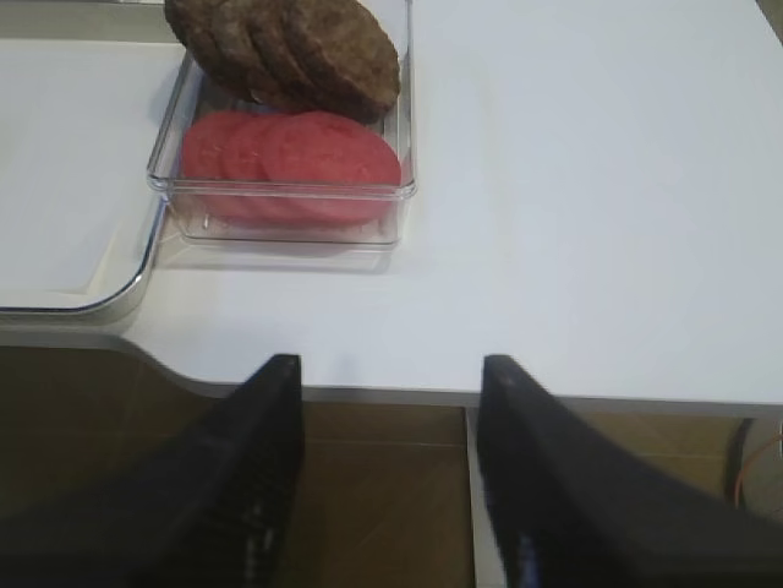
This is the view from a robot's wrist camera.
required lateral move for the brown patty at pixel (x=340, y=48): Left
lens-to-brown patty at pixel (x=340, y=48) distance: 355 millimeters
the brown patty at pixel (x=340, y=48) vertical alignment error from the tool axis, hand camera: Up 62 millimeters
